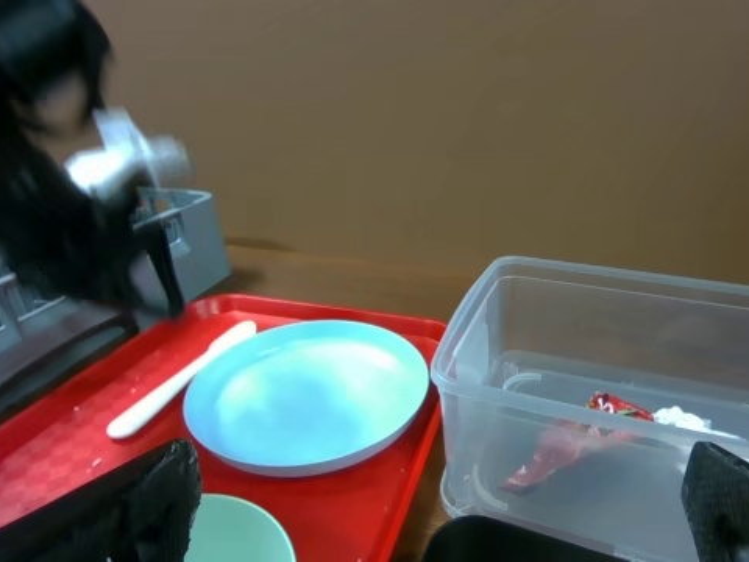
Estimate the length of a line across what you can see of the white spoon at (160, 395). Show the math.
Real span ≈ 15.4 cm
Opposite edges: (110, 436), (254, 323)
Apparent span = √((254 - 110)² + (436 - 323)²) = 183 px
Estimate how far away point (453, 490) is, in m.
0.314
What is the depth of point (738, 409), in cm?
38.8
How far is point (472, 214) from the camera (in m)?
0.611
